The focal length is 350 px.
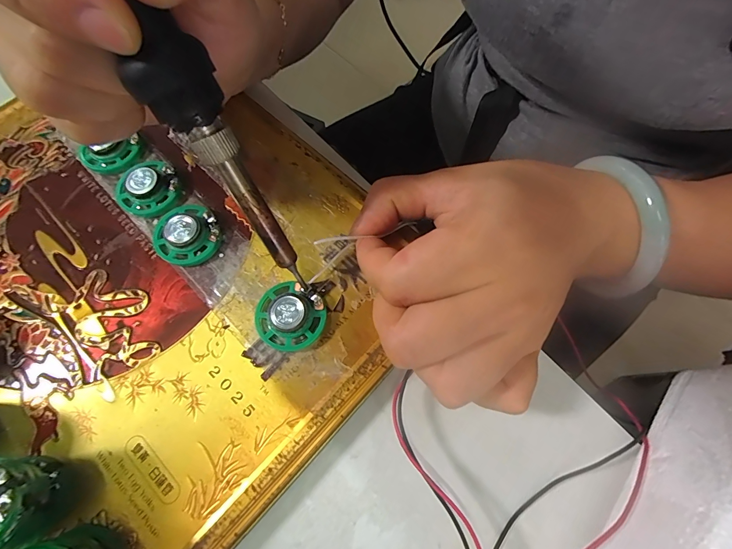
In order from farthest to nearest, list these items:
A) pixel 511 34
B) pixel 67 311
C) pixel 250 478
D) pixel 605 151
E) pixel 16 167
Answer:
pixel 605 151, pixel 511 34, pixel 16 167, pixel 67 311, pixel 250 478

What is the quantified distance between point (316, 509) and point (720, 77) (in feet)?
0.805

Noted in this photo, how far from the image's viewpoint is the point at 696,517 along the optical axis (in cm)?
9.6

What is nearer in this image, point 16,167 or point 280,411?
point 280,411

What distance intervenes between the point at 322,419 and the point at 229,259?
7.8 cm

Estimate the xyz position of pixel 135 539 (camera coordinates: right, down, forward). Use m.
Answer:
(-0.078, 0.089, 0.117)

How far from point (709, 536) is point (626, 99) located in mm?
190

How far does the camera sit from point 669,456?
0.116 meters

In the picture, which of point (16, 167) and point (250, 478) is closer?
point (250, 478)

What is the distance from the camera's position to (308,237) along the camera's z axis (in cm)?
15.3

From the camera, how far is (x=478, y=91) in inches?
12.20

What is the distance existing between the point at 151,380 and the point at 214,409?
0.092 ft

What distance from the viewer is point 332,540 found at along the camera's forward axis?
12.8 cm

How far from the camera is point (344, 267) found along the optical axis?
0.491 ft

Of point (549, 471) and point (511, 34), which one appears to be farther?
point (511, 34)

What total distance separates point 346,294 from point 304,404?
4.5 cm

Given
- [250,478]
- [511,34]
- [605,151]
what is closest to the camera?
[250,478]

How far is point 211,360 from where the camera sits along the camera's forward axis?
5.39 inches

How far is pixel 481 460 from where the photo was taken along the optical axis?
5.45 inches

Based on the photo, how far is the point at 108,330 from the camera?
5.57 inches

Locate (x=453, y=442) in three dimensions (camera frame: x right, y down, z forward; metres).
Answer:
(0.036, 0.068, 0.141)

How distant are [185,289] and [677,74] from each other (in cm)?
23.7

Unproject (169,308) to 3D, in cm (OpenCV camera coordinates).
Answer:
(-8.1, 1.4, 14.3)
